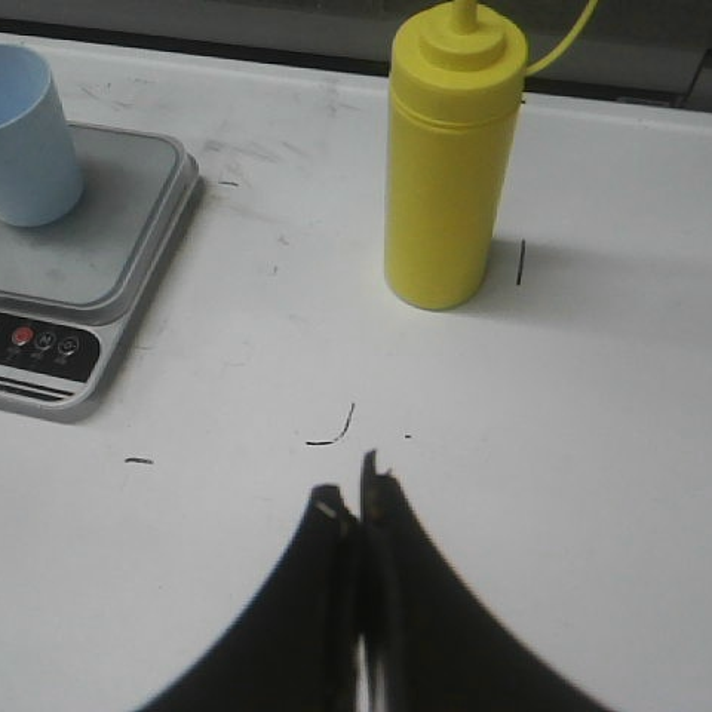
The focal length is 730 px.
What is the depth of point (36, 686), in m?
0.338
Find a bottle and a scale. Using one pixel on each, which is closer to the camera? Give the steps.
Bottle: at (459, 55), depth ≈ 31.0 cm
Scale: at (8, 318), depth ≈ 42.5 cm
Compare the depths: 31.0 < 42.5
Closer: bottle
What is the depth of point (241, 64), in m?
0.585
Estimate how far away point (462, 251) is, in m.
0.402
